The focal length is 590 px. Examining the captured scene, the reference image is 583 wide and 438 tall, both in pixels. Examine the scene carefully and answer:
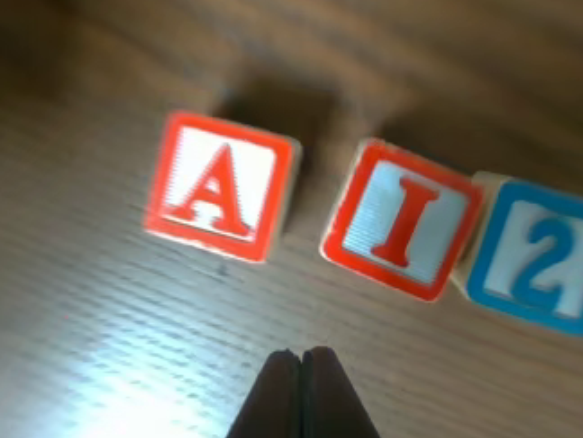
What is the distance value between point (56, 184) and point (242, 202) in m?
0.07

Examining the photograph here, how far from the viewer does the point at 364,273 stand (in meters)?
0.14

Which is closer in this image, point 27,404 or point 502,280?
point 502,280

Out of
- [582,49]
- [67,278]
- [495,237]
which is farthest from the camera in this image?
[67,278]

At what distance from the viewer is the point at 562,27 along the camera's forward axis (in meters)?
0.15

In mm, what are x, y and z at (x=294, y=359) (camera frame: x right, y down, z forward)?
(0, 21, 90)

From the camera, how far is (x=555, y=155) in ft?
0.52

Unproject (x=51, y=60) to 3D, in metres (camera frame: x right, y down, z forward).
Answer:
(-0.070, -0.046, 0.167)

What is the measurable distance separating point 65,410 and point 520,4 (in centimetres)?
17.6

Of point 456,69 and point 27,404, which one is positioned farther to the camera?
point 27,404

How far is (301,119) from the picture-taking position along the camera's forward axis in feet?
0.53

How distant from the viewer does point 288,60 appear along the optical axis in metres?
0.16

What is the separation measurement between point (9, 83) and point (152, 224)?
0.07 meters

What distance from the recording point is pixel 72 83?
167 mm

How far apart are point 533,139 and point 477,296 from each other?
0.169 ft

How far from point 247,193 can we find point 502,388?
0.307 feet

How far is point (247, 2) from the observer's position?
6.29 inches

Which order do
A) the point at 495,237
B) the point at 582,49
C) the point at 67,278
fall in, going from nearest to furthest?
the point at 495,237, the point at 582,49, the point at 67,278

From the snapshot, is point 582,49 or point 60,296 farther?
point 60,296

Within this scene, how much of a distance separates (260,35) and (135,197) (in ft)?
0.19

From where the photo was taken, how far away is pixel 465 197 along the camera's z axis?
0.431ft

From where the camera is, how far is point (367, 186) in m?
0.13

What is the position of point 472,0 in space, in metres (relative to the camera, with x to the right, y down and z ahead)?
(0.049, -0.059, 0.154)
